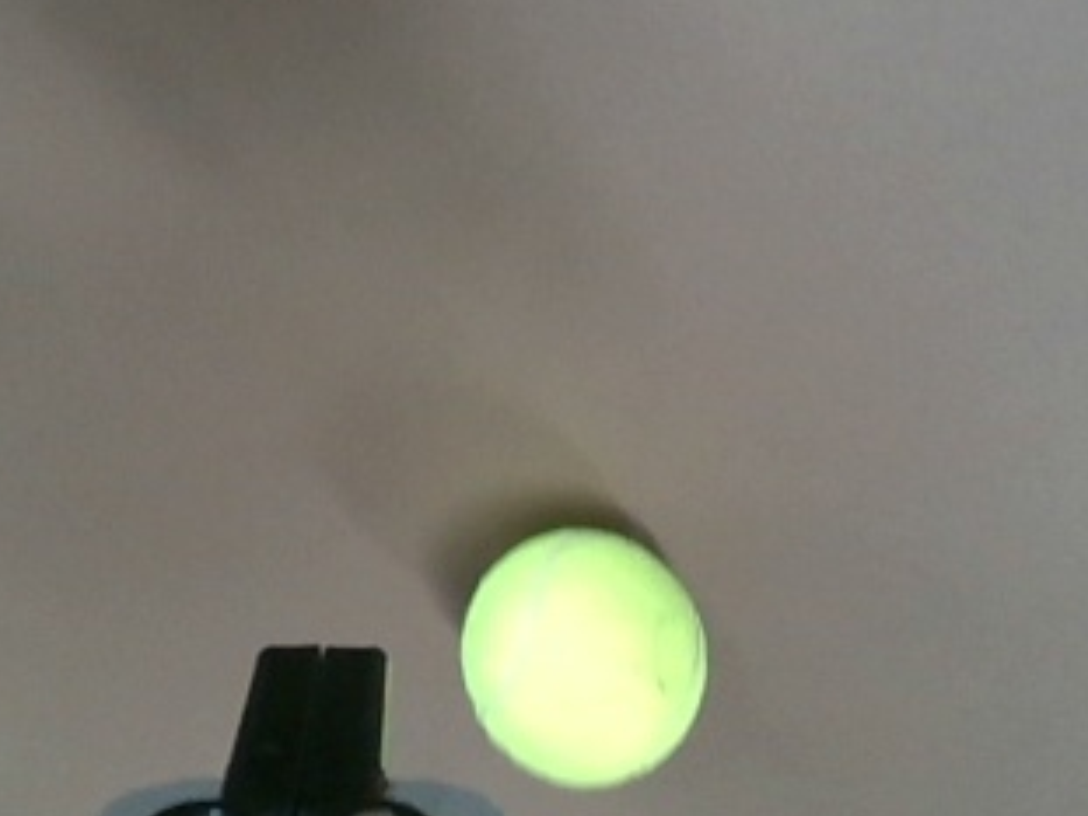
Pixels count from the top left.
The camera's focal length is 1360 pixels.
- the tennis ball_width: 2.5 in
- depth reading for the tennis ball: 13.5 in
